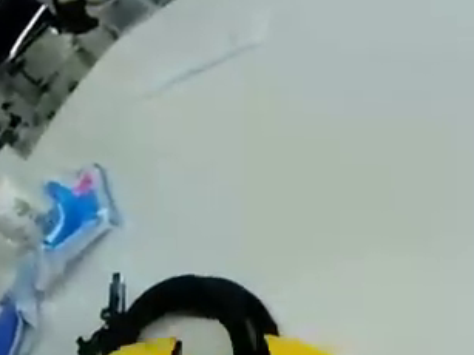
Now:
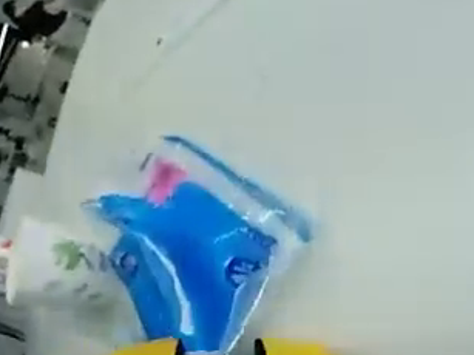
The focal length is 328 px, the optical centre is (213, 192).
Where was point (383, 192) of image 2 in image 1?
[143, 210]
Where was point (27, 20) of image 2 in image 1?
[66, 10]
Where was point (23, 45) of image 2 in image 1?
[52, 32]
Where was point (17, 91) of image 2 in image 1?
[31, 72]
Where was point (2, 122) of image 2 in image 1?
[7, 96]
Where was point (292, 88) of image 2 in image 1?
[146, 157]
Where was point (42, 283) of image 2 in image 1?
[1, 215]
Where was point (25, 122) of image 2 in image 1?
[27, 104]
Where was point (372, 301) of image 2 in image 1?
[119, 251]
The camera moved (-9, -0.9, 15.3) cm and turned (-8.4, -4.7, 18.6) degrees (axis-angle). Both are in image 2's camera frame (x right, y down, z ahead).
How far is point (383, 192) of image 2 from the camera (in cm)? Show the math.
Same point in image 1: (143, 210)
Lens distortion: too large to triangulate
Depth by eye: about 10.0 cm
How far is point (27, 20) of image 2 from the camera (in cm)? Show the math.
Same point in image 1: (66, 10)
Lens distortion: too large to triangulate
Depth by eye: about 273.6 cm
